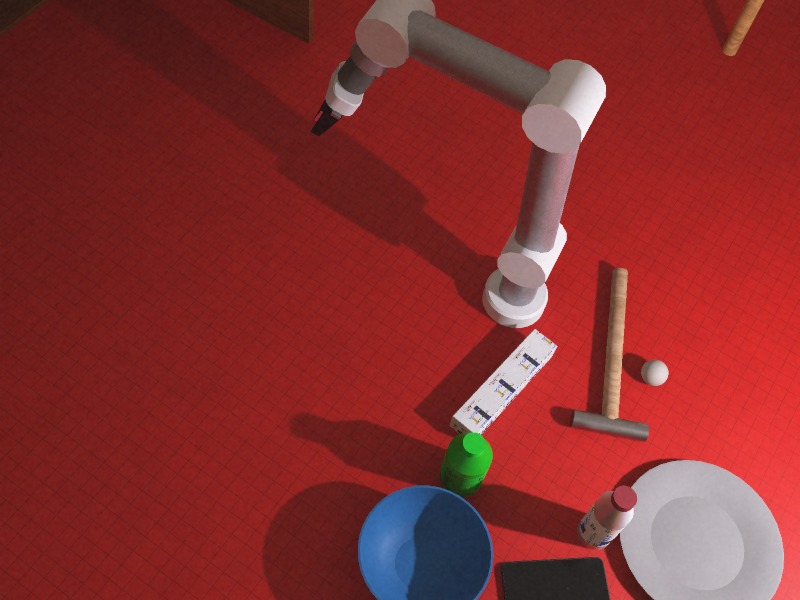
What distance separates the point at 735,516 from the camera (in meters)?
1.330

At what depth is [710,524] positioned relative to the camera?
1323 mm

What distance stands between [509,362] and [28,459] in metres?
0.691

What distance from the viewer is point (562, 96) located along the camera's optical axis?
1.074m

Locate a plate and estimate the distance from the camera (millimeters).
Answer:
[701, 536], 1313 millimeters

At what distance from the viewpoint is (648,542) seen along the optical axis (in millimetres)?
1300

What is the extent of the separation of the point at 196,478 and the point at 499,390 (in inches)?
17.54

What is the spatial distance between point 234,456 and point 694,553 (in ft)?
2.139

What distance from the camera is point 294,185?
156.8cm

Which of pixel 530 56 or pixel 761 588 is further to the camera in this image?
pixel 530 56

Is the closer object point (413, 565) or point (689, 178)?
point (413, 565)

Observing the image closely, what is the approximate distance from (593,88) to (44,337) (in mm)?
859

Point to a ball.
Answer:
[654,372]

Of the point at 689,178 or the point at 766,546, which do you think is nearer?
the point at 766,546

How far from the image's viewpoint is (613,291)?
1.489 m

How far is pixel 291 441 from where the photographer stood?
133.7 cm

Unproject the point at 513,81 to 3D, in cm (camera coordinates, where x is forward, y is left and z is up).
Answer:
(111.3, -13.4, 25.8)

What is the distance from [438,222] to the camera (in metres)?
1.554

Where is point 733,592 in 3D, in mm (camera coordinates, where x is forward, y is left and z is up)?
(1272, -450, -395)
